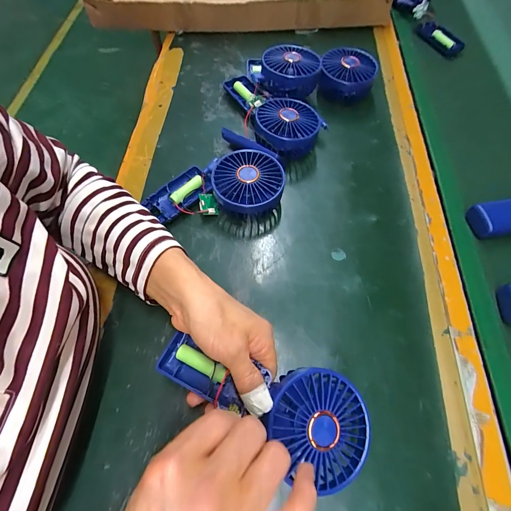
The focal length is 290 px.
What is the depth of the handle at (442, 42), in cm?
56.2
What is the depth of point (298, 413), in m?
0.223
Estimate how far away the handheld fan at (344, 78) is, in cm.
46.2
